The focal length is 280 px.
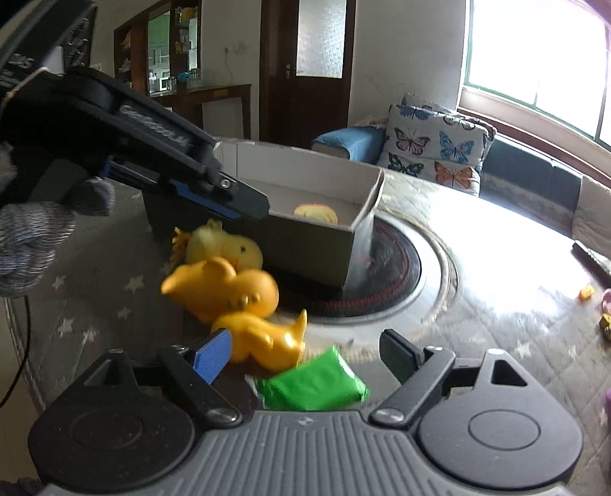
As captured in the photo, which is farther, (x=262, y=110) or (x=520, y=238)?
(x=262, y=110)

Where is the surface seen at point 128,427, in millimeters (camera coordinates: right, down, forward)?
(-39, 36, 46)

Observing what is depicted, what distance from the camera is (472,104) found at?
70.79 inches

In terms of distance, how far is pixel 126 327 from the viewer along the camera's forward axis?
0.741 ft

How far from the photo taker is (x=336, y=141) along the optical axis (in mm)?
1283

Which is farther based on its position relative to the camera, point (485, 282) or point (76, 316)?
point (485, 282)

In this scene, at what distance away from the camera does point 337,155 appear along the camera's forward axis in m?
1.30

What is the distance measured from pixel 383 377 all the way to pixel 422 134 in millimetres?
1579

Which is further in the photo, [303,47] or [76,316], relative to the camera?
[303,47]

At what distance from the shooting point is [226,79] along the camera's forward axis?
2.27m

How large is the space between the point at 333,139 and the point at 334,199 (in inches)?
39.23

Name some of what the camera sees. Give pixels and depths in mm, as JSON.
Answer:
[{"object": "green packet", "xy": [314, 384], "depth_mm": 170}, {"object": "grey quilted desk", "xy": [477, 289], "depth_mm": 289}]

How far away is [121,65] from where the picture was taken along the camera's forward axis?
2898mm

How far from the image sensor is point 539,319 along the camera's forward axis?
0.814ft

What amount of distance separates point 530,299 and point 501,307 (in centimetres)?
6.2

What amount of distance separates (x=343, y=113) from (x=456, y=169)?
104.1 cm

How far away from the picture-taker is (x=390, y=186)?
508mm

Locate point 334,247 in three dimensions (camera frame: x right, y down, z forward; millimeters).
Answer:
(28, -16, 262)
